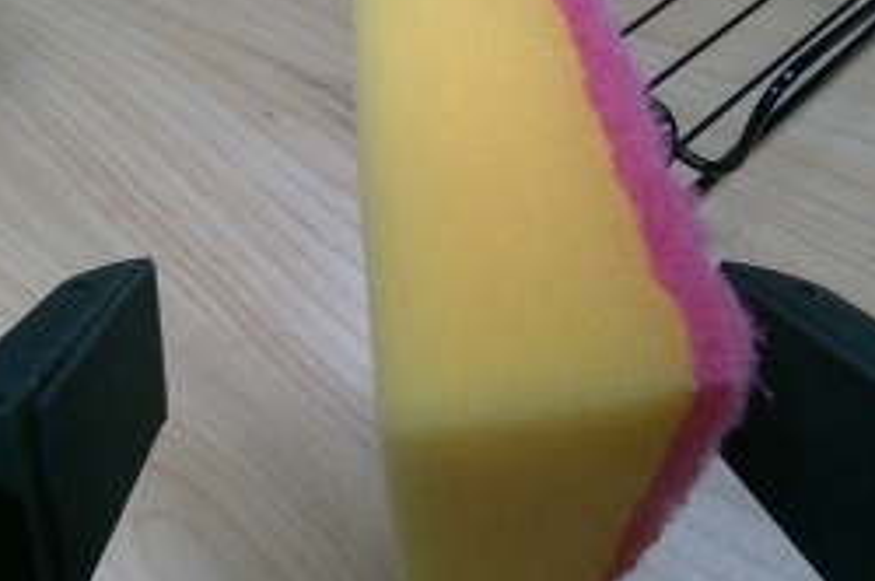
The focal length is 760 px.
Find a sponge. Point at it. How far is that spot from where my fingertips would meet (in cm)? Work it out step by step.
Where the fingertips would meet: pixel (429, 324), depth ≈ 11.2 cm
Sponge: pixel (565, 334), depth ≈ 6.0 cm
Ahead = object depth - fingertip depth = 6.0 - 11.2 = -5.2 cm
Right of the fingertips ≈ 0.7 cm
Down from the fingertips ≈ -0.2 cm
Distance = sqrt(ahead^2 + right^2 + down^2) = sqrt((-5.2)^2 + 0.7^2 + (-0.2)^2) = 5.3 cm
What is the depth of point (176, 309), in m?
0.204
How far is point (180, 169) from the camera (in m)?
0.239
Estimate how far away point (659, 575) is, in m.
0.151
